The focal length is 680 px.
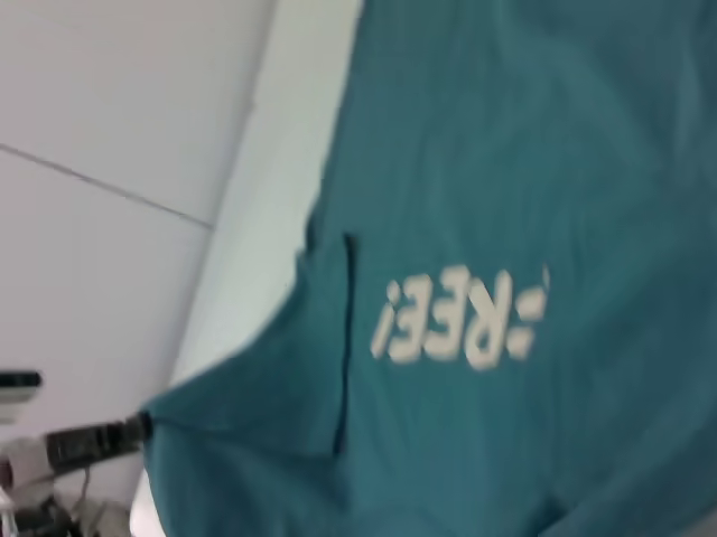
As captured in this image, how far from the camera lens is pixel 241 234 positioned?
34.30 inches

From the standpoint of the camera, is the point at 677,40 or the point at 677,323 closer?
the point at 677,323

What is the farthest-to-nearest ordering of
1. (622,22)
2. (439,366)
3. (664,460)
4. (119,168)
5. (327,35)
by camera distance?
1. (119,168)
2. (327,35)
3. (439,366)
4. (622,22)
5. (664,460)

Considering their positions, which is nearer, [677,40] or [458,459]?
[677,40]

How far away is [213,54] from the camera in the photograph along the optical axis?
1051 millimetres

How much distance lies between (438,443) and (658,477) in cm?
14.6

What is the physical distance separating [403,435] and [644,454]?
17.4cm

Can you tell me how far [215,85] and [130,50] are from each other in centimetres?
12.9

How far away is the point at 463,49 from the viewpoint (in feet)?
1.64

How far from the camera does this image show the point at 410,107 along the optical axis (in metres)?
0.55

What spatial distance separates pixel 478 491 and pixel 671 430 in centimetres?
11.4

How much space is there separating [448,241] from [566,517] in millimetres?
199

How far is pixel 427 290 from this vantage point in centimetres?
44.2

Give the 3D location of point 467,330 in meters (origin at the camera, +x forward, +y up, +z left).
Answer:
(0.391, -0.034, -0.059)

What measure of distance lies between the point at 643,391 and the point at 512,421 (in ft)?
0.25

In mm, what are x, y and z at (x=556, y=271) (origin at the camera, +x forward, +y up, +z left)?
(343, 0, -96)

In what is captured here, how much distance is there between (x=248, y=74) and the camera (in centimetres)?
107.8

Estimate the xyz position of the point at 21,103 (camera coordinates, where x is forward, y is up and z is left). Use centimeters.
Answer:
(91.4, 22.4, 45.8)

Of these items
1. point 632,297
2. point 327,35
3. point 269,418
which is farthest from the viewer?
point 327,35

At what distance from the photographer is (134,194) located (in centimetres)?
98.4

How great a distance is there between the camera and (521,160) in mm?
397

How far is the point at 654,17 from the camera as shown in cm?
33.8

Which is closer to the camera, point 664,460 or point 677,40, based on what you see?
point 664,460
